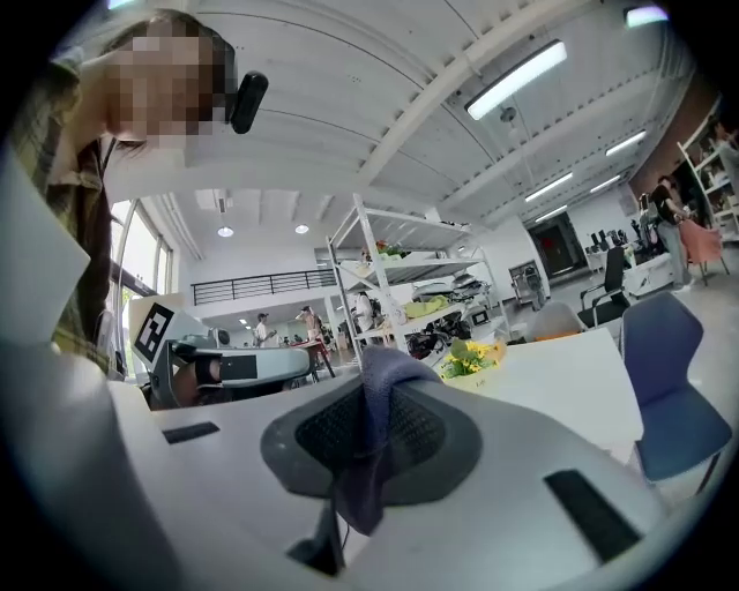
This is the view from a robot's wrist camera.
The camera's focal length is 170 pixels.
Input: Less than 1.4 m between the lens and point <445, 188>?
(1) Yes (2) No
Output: (2) No
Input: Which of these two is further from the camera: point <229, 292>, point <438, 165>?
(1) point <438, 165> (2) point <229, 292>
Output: (2) point <229, 292>
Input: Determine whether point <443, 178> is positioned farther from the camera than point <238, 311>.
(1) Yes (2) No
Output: (2) No
